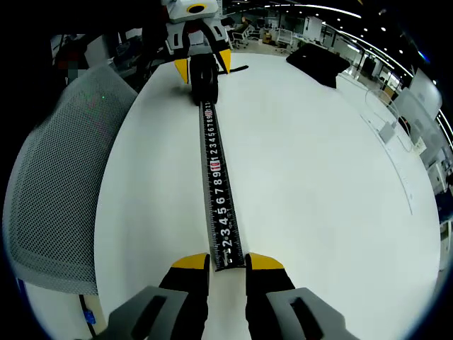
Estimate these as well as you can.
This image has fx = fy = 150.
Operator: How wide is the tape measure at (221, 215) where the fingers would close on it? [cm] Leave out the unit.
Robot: 2.6
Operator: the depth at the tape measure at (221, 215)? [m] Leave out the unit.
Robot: 0.137
